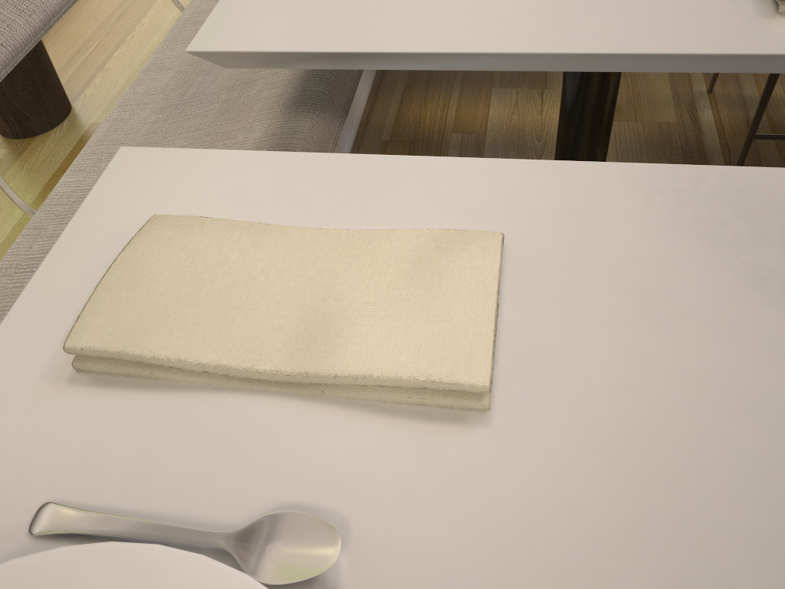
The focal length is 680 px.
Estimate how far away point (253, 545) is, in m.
0.35
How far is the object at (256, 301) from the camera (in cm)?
46.6
